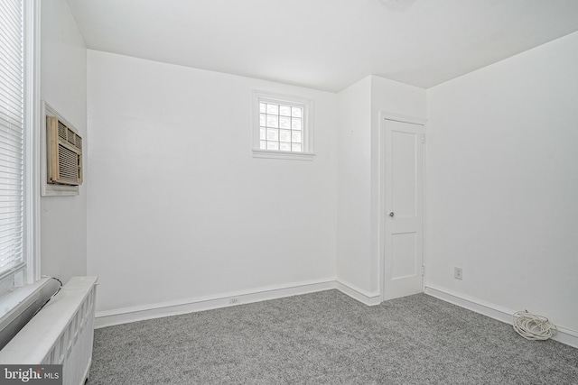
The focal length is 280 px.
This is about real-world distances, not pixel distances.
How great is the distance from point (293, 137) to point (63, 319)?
9.39 feet

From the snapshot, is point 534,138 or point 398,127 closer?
point 534,138

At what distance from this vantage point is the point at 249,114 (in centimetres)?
320

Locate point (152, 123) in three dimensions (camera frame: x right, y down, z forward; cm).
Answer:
(-136, -69, 278)

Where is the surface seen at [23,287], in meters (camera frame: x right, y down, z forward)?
(-1.26, 0.45, 1.33)

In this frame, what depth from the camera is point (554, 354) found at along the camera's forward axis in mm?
2141

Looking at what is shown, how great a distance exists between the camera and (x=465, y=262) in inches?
120

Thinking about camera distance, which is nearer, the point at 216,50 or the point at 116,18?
the point at 116,18

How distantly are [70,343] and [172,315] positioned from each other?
155cm

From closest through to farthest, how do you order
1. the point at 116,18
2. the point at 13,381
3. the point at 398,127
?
the point at 13,381, the point at 116,18, the point at 398,127

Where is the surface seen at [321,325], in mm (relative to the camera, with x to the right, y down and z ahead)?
(307, 1246, 2613)

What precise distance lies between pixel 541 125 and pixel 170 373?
3590 millimetres

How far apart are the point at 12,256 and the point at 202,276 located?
1830mm

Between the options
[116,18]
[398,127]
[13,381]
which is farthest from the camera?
[398,127]

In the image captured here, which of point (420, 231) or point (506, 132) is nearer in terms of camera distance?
point (506, 132)

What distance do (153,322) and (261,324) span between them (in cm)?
102

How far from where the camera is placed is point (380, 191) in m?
3.18

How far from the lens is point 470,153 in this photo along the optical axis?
3.02 metres

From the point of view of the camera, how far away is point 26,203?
1.37 m

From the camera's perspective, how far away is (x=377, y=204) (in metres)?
3.18

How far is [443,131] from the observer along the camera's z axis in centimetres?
330

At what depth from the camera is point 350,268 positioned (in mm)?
3441

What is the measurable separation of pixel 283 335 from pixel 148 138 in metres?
2.25
